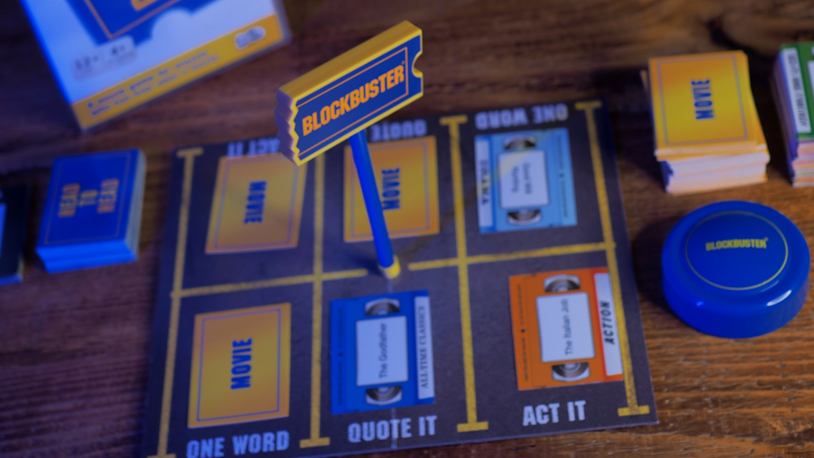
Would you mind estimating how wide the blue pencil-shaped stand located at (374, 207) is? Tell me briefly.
0.9 centimeters, roughly.

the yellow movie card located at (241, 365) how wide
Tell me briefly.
6.5 centimeters wide.

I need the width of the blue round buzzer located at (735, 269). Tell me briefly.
About 8.5 centimeters across.

